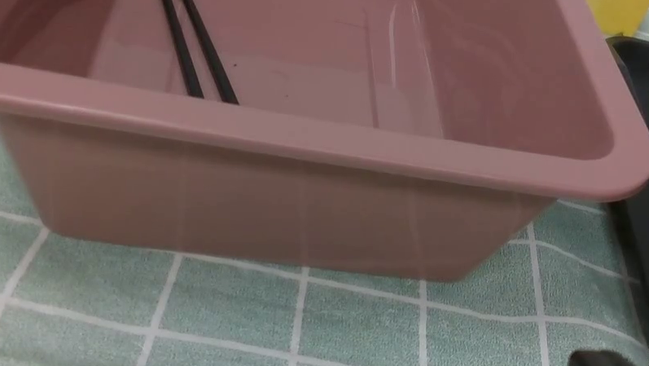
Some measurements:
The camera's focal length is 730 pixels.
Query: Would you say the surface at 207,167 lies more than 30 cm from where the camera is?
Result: no
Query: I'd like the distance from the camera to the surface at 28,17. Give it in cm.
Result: 26.1
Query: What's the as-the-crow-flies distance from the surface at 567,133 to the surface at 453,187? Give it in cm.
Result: 6.2
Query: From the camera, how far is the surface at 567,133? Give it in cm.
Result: 25.7
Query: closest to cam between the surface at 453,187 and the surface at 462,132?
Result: surface at 453,187
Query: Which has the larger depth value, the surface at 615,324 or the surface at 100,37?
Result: surface at 100,37
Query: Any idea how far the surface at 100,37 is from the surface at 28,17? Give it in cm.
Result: 8.4
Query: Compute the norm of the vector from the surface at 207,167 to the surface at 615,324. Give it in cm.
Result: 17.6
